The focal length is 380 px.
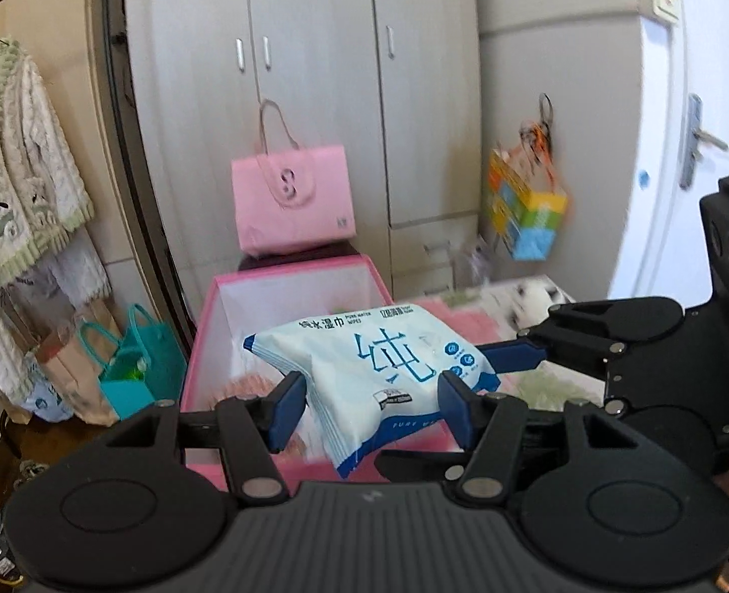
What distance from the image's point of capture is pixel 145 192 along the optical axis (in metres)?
0.975

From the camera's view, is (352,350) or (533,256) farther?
(533,256)

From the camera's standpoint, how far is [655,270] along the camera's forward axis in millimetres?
697

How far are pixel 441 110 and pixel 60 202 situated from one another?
118.8cm

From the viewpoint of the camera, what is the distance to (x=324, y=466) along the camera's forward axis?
231 mm

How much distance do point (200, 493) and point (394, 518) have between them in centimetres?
3.4

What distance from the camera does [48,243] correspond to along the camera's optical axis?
0.758m

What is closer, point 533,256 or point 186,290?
point 533,256

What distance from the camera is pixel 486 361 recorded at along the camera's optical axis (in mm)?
189

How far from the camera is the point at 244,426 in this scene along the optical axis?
85mm

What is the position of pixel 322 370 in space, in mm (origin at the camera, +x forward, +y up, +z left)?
(151, -30, 17)

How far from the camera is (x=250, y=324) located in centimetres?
49.3

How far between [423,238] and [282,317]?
87.1 centimetres

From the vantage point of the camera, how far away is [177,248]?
1.039 metres

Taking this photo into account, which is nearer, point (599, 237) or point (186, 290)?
point (599, 237)

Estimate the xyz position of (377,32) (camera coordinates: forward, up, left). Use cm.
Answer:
(88.1, 75.3, -3.6)

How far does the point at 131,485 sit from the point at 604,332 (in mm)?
200

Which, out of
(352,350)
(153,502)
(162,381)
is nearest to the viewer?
(153,502)

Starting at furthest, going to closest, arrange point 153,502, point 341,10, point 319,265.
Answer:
point 341,10 > point 319,265 > point 153,502

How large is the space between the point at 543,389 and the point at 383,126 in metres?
0.898

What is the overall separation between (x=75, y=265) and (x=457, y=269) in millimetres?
1349

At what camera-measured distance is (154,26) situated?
2.270 ft

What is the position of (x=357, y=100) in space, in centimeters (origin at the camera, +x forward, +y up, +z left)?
(97.5, 56.3, 2.2)
